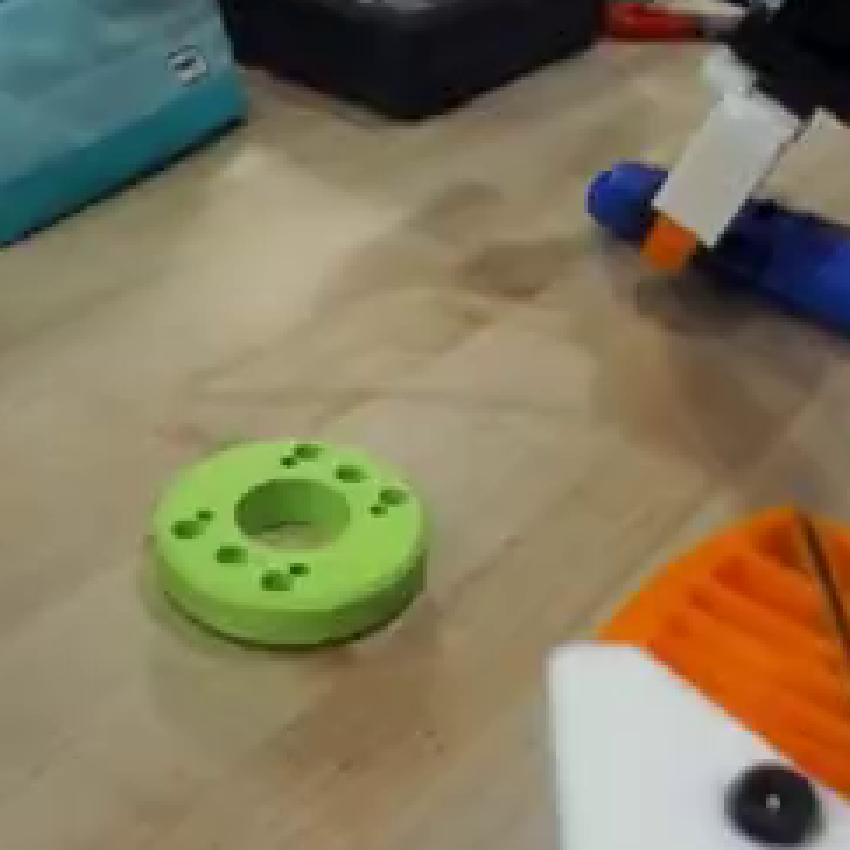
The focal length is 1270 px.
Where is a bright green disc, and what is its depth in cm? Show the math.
Position in the image: (285, 522)
Opposite edges: (155, 543), (425, 543)
Size in the image = 425 − 155 = 270 px
Real size ≈ 8.5 cm
Depth = focal length × real size / size in the image = 1270 × 8.5 / 270 = 40.0 cm
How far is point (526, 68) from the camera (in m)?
0.82
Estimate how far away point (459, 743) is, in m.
0.37
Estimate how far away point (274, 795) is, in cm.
35.2
